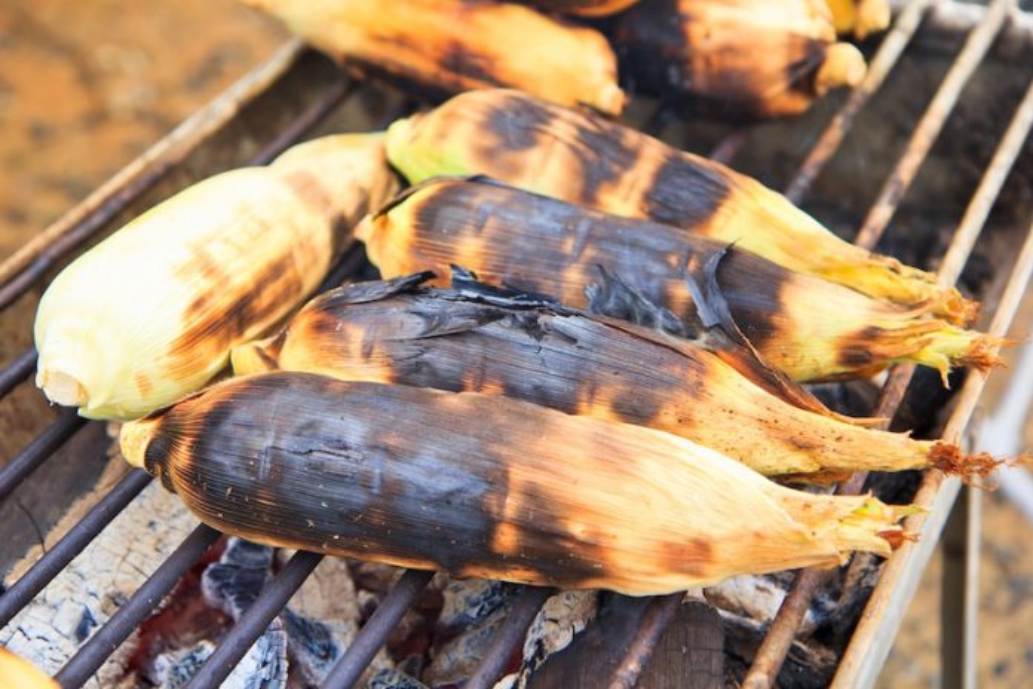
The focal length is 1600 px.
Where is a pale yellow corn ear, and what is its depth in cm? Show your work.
Position in the image: (202, 276)
Opposite edges: (42, 386), (380, 152)
Size in the image = √((380 - 42)² + (386 - 152)²) = 411 px
Actual size ≈ 14.2 cm
Depth = focal length × actual size / size in the image = 1600 × 14.2 / 411 = 55.3 cm
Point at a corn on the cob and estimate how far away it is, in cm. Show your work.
Position in the image: (484, 486)
Opposite edges: (122, 438), (894, 539)
Size in the image = √((894 - 122)² + (539 - 438)²) = 779 px
Actual size ≈ 22.8 cm
Depth = focal length × actual size / size in the image = 1600 × 22.8 / 779 = 46.8 cm
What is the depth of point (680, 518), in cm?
45.9
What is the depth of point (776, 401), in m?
0.489
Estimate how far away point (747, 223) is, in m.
0.575
